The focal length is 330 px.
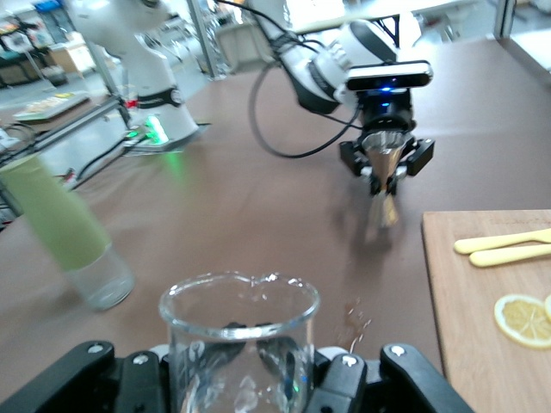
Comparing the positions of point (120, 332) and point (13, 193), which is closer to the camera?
point (13, 193)

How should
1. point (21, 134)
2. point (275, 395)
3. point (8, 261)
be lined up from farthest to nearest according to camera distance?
point (21, 134), point (8, 261), point (275, 395)

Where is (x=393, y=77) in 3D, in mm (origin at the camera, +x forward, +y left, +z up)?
(402, -140, 159)

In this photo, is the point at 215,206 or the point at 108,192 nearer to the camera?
the point at 215,206

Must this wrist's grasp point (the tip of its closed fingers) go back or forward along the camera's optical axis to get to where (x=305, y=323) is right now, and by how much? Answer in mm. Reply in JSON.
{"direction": "back", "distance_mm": 36}

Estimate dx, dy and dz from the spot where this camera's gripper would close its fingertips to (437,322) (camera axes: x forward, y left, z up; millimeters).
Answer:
(194, -184, -64)

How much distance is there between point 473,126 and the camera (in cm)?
70.5

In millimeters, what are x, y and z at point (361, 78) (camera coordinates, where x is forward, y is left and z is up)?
(414, -104, 161)

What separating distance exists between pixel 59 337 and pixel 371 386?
0.505 meters

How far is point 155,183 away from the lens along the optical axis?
0.795 meters

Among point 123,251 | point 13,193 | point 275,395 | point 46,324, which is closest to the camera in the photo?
point 275,395

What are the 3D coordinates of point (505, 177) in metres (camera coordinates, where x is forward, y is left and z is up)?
(0.545, -0.377, 0.050)

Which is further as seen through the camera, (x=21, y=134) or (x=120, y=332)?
(x=21, y=134)

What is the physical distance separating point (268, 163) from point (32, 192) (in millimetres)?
465

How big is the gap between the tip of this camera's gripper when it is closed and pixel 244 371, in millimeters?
47

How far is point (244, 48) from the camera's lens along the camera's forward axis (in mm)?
2359

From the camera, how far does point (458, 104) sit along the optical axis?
31.76 inches

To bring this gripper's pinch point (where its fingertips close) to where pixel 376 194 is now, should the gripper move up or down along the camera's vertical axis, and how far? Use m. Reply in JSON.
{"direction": "up", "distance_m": 0.079}

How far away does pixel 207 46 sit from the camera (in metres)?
1.491

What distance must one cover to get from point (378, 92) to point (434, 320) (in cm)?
28.0

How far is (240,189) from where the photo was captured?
691mm

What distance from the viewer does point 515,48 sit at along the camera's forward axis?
1.054m

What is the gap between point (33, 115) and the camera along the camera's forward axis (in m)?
1.566

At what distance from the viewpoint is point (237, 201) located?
0.656 metres

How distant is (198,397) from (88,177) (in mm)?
948

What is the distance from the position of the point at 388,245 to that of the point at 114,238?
499mm
